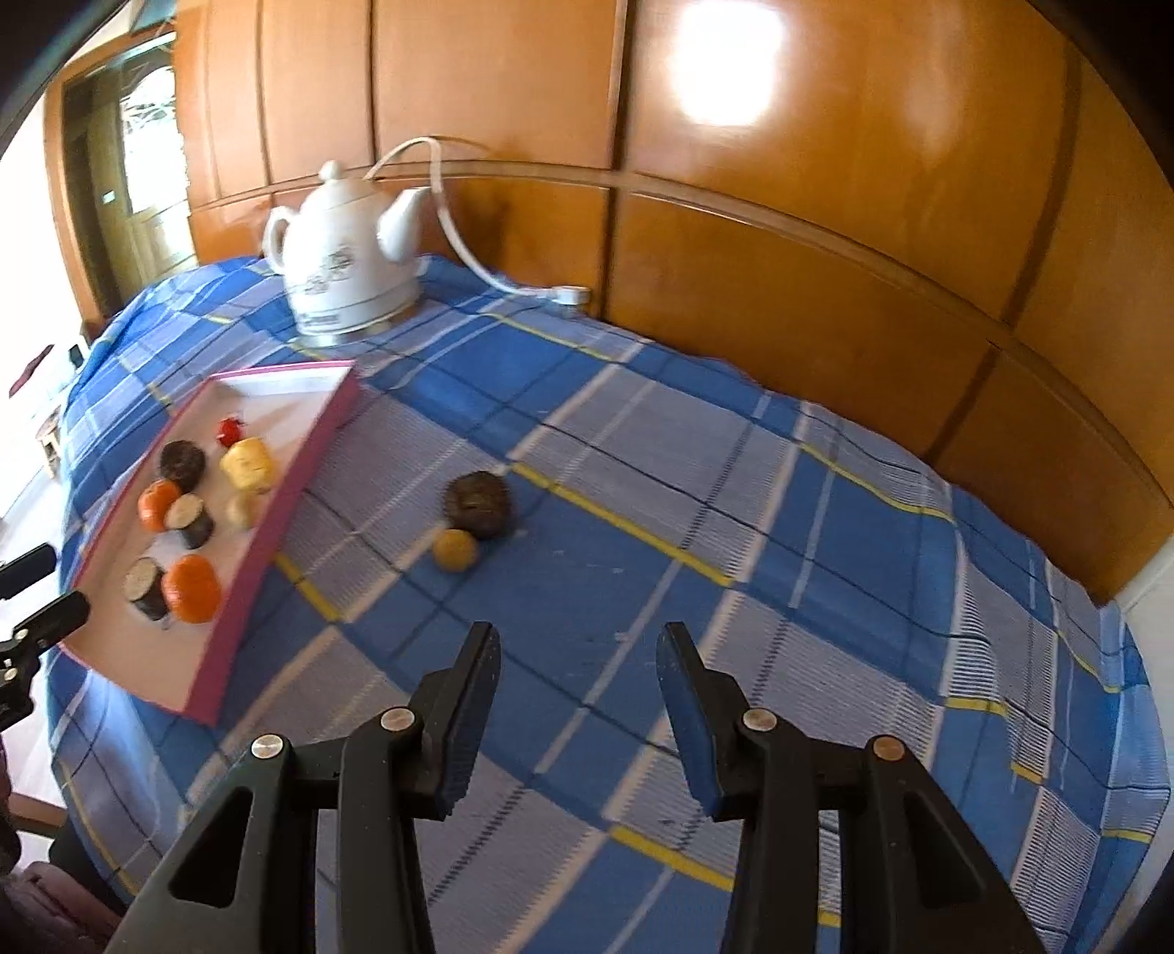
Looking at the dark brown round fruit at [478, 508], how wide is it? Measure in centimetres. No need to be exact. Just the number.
4
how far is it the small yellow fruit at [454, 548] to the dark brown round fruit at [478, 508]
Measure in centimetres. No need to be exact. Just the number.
3
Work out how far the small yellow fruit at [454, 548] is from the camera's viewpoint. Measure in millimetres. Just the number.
240
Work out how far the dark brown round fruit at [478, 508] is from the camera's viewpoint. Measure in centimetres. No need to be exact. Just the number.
25
